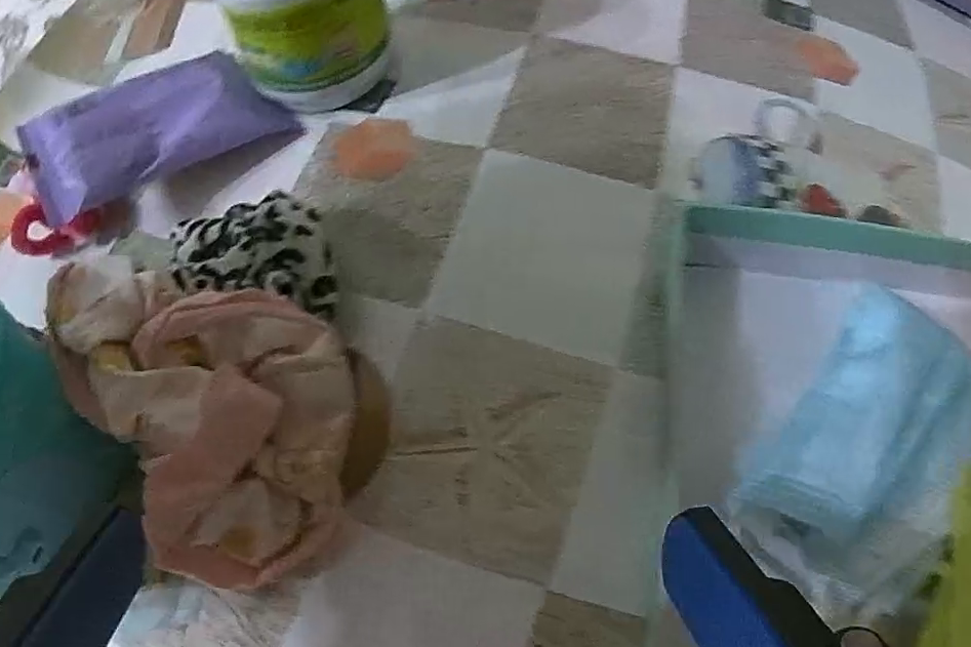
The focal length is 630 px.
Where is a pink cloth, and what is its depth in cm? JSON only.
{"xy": [234, 433], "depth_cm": 13.9}
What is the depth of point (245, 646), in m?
0.16
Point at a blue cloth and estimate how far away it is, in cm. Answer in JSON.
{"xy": [870, 422], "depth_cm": 12.6}
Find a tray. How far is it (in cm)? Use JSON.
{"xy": [900, 258], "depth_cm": 15.2}
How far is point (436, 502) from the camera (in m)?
0.17
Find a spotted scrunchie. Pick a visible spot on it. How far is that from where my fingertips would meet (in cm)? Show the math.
Where the fingertips would meet: at (402, 496), depth ≈ 12.9 cm
Spotted scrunchie: at (259, 253), depth ≈ 16.7 cm
Forward = object depth - fingertip depth = 16.7 - 12.9 = 3.8 cm
Right of the fingertips ≈ -3.8 cm
Down from the fingertips ≈ -5.5 cm
Total distance = √(forward² + right² + down²) = √(3.8² + (-3.8)² + (-5.5)²) = 7.7 cm
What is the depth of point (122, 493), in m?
0.18
